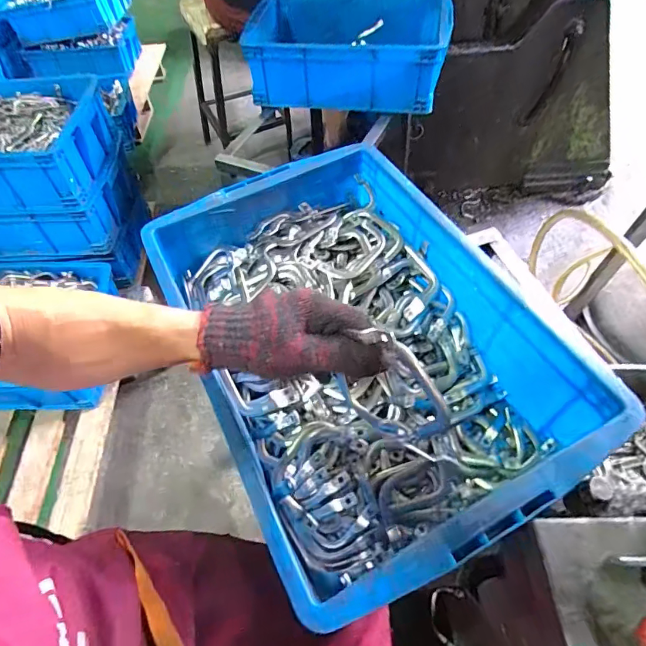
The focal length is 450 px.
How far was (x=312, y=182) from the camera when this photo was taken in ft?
2.086

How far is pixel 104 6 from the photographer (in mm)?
2063

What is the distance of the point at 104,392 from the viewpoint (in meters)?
1.130

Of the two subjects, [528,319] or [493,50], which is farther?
[493,50]

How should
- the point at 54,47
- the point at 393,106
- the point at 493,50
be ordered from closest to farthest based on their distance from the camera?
the point at 393,106 → the point at 493,50 → the point at 54,47

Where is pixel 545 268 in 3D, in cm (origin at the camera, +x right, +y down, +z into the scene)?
(77.0, -19.2, 159.3)

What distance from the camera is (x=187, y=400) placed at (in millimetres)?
1298

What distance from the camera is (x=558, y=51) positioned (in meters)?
1.285

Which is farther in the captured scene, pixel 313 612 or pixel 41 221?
pixel 41 221

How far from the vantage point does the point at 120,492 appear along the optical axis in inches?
45.17

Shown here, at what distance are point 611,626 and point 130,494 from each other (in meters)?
1.089

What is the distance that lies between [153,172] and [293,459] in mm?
1818

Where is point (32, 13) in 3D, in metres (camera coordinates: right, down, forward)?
(-1.438, -1.532, 2.045)

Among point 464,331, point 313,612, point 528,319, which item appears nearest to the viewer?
point 313,612

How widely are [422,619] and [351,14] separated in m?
1.462

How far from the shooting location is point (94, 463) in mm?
1063

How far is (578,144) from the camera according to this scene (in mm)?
1579

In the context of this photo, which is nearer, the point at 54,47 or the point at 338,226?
the point at 338,226

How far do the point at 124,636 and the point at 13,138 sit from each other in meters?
1.090

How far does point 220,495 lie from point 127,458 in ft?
0.916

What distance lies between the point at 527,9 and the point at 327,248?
1.125 metres

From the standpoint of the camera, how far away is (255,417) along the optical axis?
0.529m

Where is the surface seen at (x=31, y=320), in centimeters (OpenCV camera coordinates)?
(-23.6, -0.2, 35.1)
